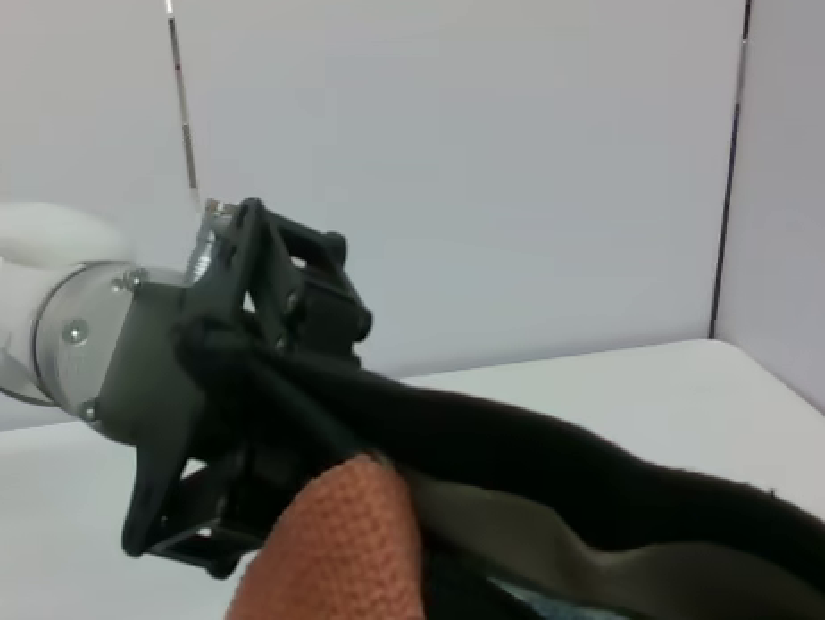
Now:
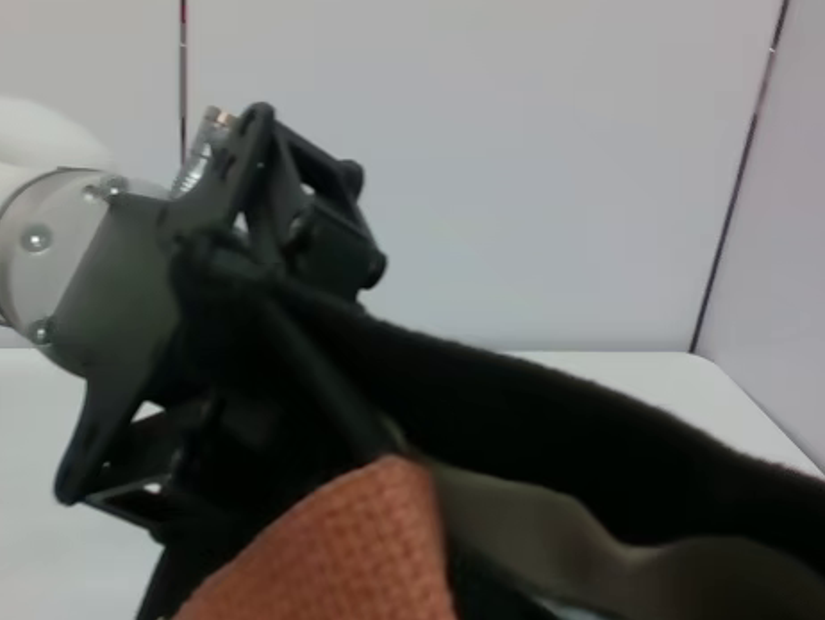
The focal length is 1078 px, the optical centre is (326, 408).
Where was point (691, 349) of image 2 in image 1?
[711, 334]
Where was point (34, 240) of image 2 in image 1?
[74, 333]
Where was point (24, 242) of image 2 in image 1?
[65, 336]
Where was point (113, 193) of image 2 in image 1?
[136, 283]
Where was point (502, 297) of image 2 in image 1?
[518, 310]
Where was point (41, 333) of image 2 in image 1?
[91, 412]
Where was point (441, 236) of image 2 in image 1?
[451, 261]
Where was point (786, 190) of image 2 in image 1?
[776, 172]
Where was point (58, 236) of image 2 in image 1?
[93, 327]
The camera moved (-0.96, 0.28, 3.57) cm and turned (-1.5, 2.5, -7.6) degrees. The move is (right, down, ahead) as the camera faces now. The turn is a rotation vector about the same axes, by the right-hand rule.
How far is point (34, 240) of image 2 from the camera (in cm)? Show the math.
Match in image 1: (74, 333)
Lens distortion: small
With the camera's turn undone = (74, 333) rotated by (1.5, -2.5, 7.6) degrees = (38, 267)
Shift in y = 267 - 240 = 27 px
Pixels from centre = 267 - 408 = -141 px
Depth = (focal length * move down - pixels from centre * move ahead) / shift = (1078 * 0.28 - (-141) * 3.57) / 27 = (301.84 - (-503.37)) / 27 = 805.21 / 27 = 29.8 cm
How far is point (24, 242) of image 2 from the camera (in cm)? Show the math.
Match in image 1: (65, 336)
Lens distortion: small
With the camera's turn undone = (65, 336) rotated by (1.5, -2.5, 7.6) degrees = (28, 269)
Shift in y = 269 - 242 = 27 px
Pixels from centre = 269 - 408 = -139 px
Depth = (focal length * move down - pixels from centre * move ahead) / shift = (1078 * 0.28 - (-139) * 3.57) / 27 = (301.84 - (-496.23)) / 27 = 798.07 / 27 = 29.6 cm
